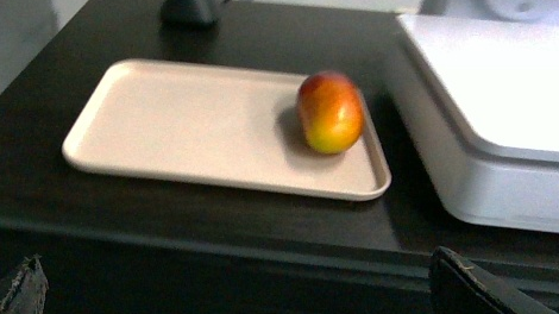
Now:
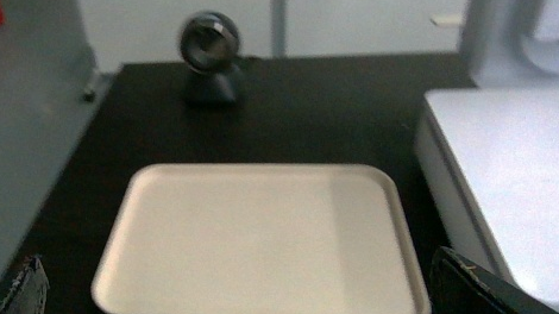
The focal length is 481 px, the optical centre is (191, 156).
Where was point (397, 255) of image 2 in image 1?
[361, 144]
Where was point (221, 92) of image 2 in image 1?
[199, 13]
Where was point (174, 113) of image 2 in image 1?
[150, 29]
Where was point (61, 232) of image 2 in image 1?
[29, 106]
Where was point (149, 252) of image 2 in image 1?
[120, 126]
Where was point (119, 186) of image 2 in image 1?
[92, 76]
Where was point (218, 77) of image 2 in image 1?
[197, 0]
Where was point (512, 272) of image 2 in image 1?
[471, 124]
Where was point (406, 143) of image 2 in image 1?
[370, 70]
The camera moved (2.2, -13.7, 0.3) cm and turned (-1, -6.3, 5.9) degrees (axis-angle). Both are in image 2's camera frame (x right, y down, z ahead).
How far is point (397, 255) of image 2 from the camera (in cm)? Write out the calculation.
Match in image 1: (361, 144)
Lens distortion: small
With the camera's turn undone = (361, 144) rotated by (1, 6.3, -5.9) degrees = (421, 114)
Disparity in y = 114 - 255 = -141 px
Pixels from centre = 114 - 156 = -42 px
Depth = (focal length * move down - pixels from centre * move ahead) / disparity = (481 * (-13.7) - (-42) * 0.3) / (-141) = (-6589.7 - (-12.6)) / (-141) = -6577.1 / (-141) = 46.6 cm
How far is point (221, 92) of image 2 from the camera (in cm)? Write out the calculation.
Match in image 1: (199, 13)
Lens distortion: small
With the camera's turn undone = (199, 13) rotated by (1, 6.3, -5.9) degrees = (237, 0)
Disparity in y = 0 - 92 = -92 px
Pixels from centre = 0 - 156 = -156 px
Depth = (focal length * move down - pixels from centre * move ahead) / disparity = (481 * (-13.7) - (-156) * 0.3) / (-92) = (-6589.7 - (-46.8)) / (-92) = -6542.9 / (-92) = 71.1 cm
